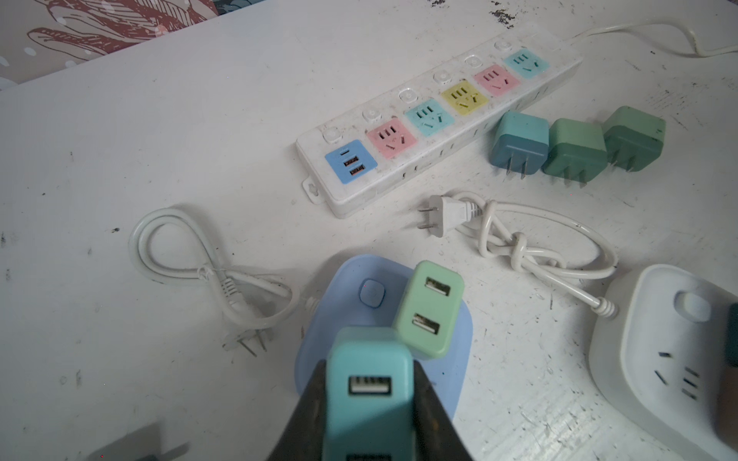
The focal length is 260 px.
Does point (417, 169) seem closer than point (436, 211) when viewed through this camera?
No

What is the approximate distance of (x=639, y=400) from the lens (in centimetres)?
14.7

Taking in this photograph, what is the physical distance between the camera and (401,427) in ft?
0.241

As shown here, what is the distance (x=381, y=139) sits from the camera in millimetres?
228

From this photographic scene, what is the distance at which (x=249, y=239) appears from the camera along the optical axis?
0.733ft

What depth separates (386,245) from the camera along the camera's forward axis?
21.9 centimetres

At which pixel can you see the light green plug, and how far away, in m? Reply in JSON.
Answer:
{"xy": [429, 309], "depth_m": 0.124}

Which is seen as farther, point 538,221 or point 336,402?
point 538,221

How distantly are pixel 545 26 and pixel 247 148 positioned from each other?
1.318 ft

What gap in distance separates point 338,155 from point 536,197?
0.182m

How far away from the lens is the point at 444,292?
129 millimetres

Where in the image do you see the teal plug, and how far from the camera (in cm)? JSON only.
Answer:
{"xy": [367, 419], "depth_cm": 7.3}

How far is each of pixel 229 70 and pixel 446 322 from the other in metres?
0.357

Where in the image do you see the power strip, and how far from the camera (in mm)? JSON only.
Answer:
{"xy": [435, 119], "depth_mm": 236}

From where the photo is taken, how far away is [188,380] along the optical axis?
0.181 meters

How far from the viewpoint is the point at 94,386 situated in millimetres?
181

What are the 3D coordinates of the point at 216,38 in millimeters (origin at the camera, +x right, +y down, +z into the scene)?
(-200, -231, 344)

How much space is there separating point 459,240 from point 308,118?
196mm

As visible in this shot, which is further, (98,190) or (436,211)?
(98,190)

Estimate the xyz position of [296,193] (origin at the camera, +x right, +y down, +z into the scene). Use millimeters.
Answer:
(-66, -27, 242)
